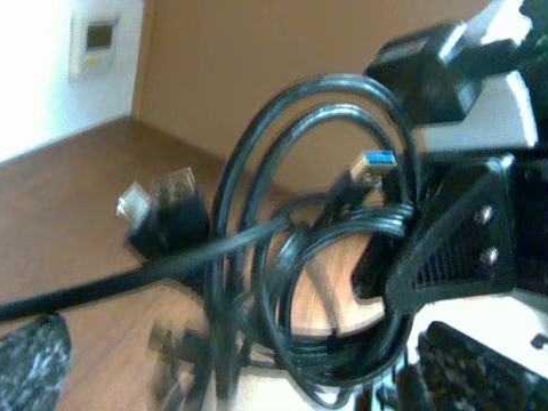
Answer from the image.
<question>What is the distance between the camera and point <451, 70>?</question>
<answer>The depth is 6.7in.</answer>
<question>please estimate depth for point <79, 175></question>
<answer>Depth: 28.2in.</answer>
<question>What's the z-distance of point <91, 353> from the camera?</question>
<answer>That's 17.4in.</answer>
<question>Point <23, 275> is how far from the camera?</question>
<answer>Approximately 19.5in.</answer>
